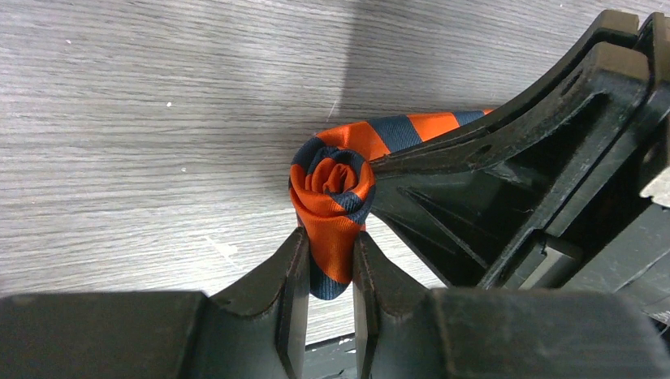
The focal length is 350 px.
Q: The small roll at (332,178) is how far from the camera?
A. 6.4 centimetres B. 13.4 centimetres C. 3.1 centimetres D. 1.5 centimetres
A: B.
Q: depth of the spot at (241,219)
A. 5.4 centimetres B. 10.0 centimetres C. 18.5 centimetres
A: C.
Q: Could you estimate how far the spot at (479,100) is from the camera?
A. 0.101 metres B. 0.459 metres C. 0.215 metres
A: C.
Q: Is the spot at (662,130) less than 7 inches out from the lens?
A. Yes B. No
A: A.
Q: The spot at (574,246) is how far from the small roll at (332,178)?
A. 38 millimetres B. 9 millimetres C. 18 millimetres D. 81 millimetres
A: D.
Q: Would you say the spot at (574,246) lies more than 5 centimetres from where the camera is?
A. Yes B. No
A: A.
